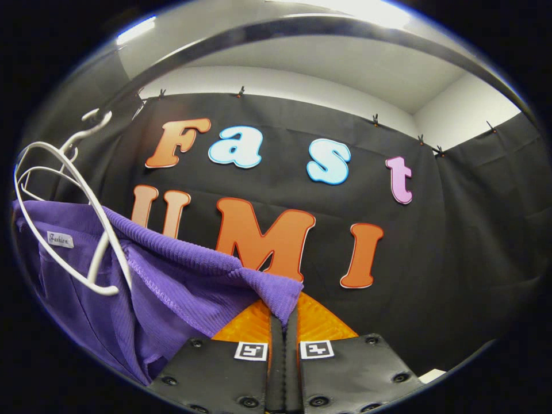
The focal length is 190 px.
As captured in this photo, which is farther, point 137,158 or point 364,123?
point 364,123

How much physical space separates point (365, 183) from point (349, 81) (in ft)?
6.10

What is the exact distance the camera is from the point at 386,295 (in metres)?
0.65

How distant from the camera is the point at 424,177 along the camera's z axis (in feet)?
2.62

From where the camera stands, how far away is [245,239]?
2.097ft

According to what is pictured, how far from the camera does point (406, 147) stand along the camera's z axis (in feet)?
2.76

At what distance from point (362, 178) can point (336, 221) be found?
258mm

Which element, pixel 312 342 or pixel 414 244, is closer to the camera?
pixel 312 342

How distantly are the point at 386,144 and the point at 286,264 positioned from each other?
86.6 centimetres

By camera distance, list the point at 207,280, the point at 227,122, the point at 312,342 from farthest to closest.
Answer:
the point at 227,122 > the point at 207,280 > the point at 312,342

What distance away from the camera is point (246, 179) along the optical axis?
2.284ft

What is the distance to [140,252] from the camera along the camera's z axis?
0.16 meters

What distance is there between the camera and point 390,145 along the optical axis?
32.48 inches

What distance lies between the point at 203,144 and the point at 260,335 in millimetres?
836

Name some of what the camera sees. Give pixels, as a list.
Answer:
- rail (314, 29)
- purple garment (164, 287)

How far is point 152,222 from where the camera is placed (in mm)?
633

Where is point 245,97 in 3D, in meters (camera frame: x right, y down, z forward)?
(-0.172, -0.693, 0.853)

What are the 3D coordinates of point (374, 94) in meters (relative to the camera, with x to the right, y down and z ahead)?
(1.199, -1.601, 1.648)
